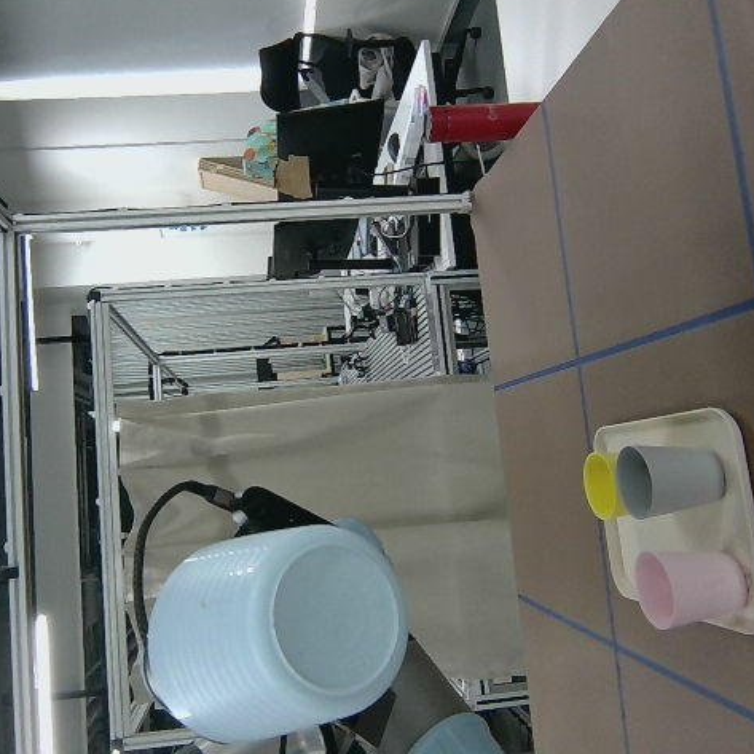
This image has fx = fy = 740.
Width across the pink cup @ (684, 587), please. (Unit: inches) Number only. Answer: 2.6
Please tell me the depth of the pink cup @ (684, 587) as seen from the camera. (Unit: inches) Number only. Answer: 27.6
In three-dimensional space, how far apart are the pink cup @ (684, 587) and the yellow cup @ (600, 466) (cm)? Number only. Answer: 17.6
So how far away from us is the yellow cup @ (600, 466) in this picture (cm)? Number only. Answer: 84.6
